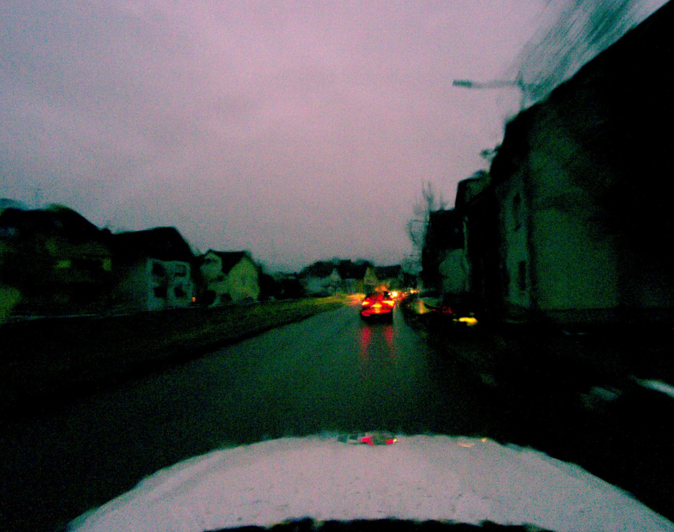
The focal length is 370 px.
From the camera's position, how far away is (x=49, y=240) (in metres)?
32.7

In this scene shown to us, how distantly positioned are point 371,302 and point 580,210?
15650mm

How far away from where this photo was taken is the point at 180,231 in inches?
1881

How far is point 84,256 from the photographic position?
35.9 m

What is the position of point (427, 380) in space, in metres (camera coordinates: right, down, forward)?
(1.59, 1.98, 6.33)

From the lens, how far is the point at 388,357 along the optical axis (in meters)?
8.75

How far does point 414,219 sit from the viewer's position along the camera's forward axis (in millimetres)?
17951

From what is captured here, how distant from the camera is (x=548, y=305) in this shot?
12218 millimetres

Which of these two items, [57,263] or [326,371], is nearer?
[326,371]

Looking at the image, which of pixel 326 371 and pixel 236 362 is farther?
pixel 236 362

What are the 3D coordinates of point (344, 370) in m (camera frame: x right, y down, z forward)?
(0.16, 2.06, 7.38)

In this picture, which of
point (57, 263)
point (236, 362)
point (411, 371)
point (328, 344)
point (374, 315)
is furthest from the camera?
point (57, 263)

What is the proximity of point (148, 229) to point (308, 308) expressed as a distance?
2930cm

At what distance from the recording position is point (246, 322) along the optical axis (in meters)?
15.9

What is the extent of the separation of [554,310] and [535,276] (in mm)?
1300

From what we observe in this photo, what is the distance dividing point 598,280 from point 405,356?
7.83 m

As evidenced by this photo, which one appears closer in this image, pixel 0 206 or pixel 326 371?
pixel 326 371

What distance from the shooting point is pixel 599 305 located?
38.5ft

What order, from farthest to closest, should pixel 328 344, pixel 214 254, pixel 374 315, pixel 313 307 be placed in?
pixel 214 254 → pixel 313 307 → pixel 374 315 → pixel 328 344

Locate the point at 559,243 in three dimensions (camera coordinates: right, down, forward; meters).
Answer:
(7.48, -0.75, 12.21)

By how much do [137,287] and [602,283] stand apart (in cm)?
4368

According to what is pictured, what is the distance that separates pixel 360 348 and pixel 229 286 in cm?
5173

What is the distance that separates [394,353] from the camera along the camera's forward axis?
30.5 feet
